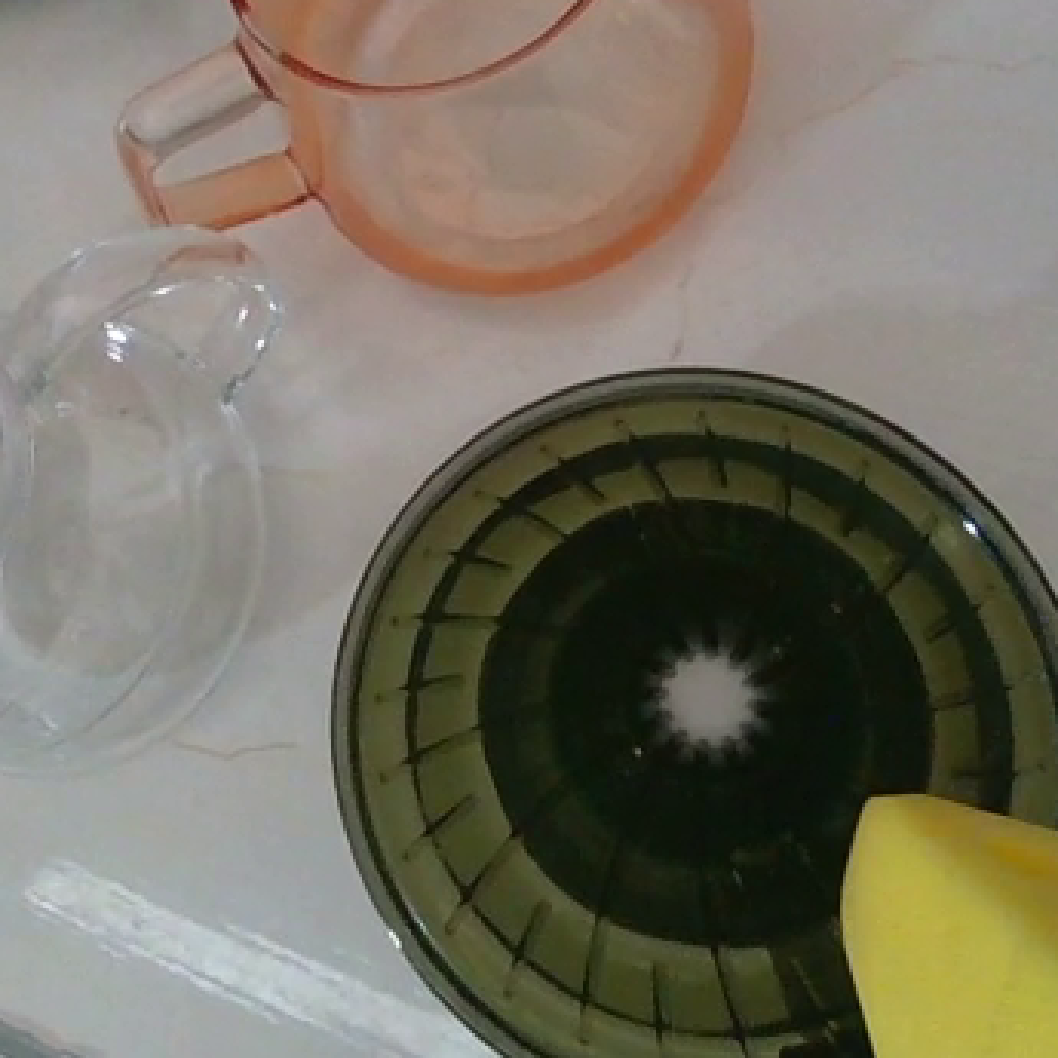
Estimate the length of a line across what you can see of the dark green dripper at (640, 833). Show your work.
Physical size ≈ 10.6 cm
Opposite edges: (500, 1050), (901, 433)
Size in the image = √((901 − 500)² + (1050 − 433)²) = 736 px
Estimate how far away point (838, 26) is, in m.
0.261
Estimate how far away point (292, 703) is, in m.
0.274
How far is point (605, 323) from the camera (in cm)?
26.6
